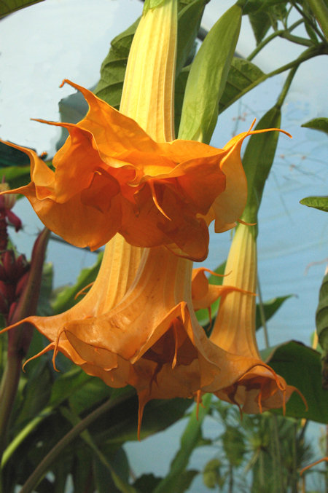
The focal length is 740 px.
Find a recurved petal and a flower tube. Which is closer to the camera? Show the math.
Recurved petal: at (112, 127), depth ≈ 44.2 cm
Flower tube: at (243, 330), depth ≈ 63.5 cm
Comparison: 44.2 < 63.5
Answer: recurved petal
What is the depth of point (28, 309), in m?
0.780
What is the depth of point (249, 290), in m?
0.663
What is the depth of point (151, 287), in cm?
51.0
